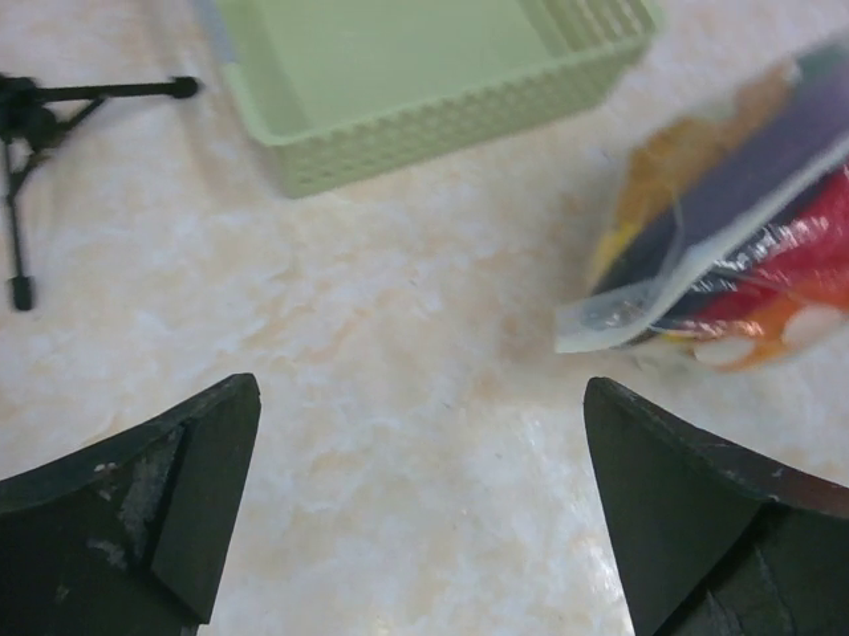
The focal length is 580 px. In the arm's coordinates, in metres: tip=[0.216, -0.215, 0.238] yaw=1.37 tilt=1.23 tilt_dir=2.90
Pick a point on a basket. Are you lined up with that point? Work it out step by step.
Basket: at (373, 82)
Going straight down, the gripper lands at: (371, 475)
Offset right in the picture ≈ -0.009 m
Offset up in the picture ≈ 0.297 m
Picture right, in the arm's axes = (cos(yaw), sin(yaw)) = (cos(1.37), sin(1.37)) = (0.199, 0.980)
Picture up, in the arm's axes = (-sin(yaw), cos(yaw)) = (-0.980, 0.199)
Move = offset right × picture right + offset up × picture up = -0.009 × (0.199, 0.980) + 0.297 × (-0.980, 0.199) = (-0.293, 0.050) m
Target = tip + move = (0.216, -0.215) + (-0.293, 0.050) = (-0.077, -0.165) m
Distance to move = √((-0.293)² + 0.050²) = 0.297 m
Lined up (within 0.02 m)? 0.297 ≥ 0.02, so no
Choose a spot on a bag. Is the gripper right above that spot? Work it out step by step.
Bag: at (788, 186)
Going straight down, the gripper lands at: (371, 475)
Offset right in the picture ≈ 0.161 m
Offset up in the picture ≈ 0.102 m
Picture right, in the arm's axes = (cos(yaw), sin(yaw)) = (cos(1.37), sin(1.37)) = (0.199, 0.980)
Picture up, in the arm's axes = (-sin(yaw), cos(yaw)) = (-0.980, 0.199)
Move = offset right × picture right + offset up × picture up = 0.161 × (0.199, 0.980) + 0.102 × (-0.980, 0.199) = (-0.068, 0.178) m
Target = tip + move = (0.216, -0.215) + (-0.068, 0.178) = (0.148, -0.037) m
Distance to move = √((-0.068)² + 0.178²) = 0.191 m
Lined up (within 0.02 m)? 0.191 ≥ 0.02, so no
